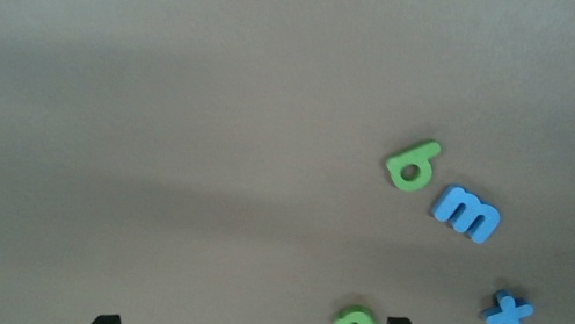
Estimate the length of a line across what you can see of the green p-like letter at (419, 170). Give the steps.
True size ≈ 2.5 cm
Edge pixels: (409, 148), (426, 185)
Size in pixels = √((426 − 409)² + (185 − 148)²) = 41 px
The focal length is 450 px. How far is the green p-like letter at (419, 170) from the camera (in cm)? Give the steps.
Depth = focal length × true size ÷ size in pixels = 450 × 2.5 ÷ 41 = 27.4 cm
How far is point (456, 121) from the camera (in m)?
0.26
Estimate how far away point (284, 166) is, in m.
0.28
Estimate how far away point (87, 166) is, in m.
0.29
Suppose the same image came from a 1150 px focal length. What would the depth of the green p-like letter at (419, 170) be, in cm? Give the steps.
Depth = focal length × true size ÷ size in pixels = 1150 × 2.5 ÷ 41 = 70.1 cm
